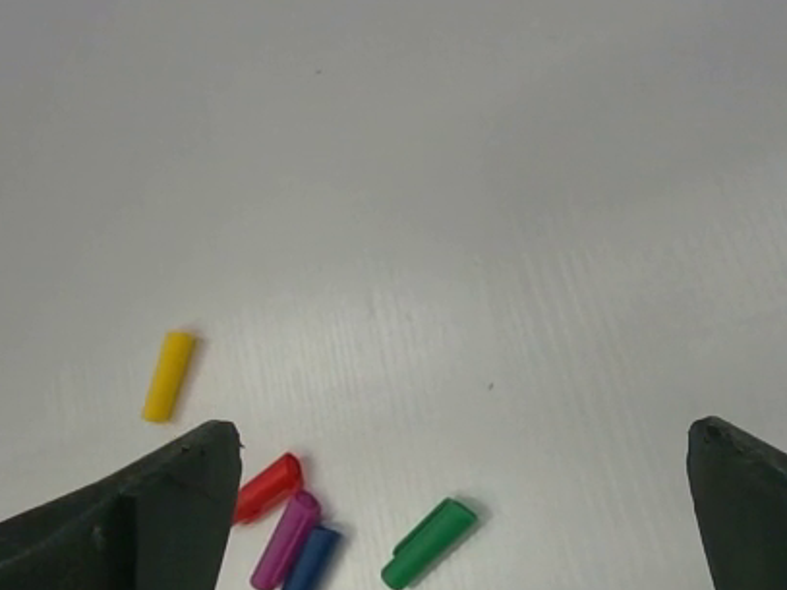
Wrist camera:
Q1. Explaining to a person looking back at the camera: is the red cap at (281, 480) on their left or right relative to the green cap at (451, 519)?
a. left
b. right
A1. b

Q2. Gripper's leading side when heading for the red cap at (281, 480), camera view: right or left?
a. left
b. right
A2. a

Q3. In the camera's view, would moving the gripper a little to the right bring it sideways nearer to the purple cap at (302, 513)?
a. no
b. yes
A3. a

Q4. If the purple cap at (302, 513) tows the green cap at (451, 519) behind it, which way is the pair heading in the image, right or left?
a. right
b. left
A4. b

